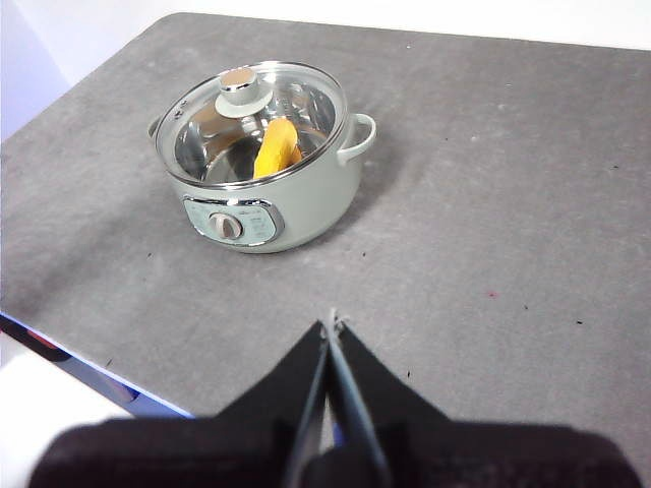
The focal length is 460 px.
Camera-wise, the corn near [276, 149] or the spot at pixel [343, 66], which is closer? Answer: the corn near [276, 149]
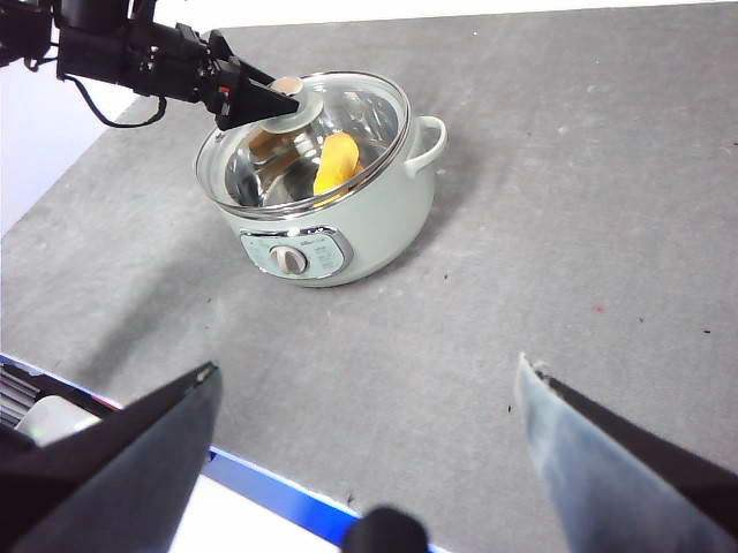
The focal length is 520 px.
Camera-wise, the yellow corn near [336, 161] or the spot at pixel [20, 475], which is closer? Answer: the spot at pixel [20, 475]
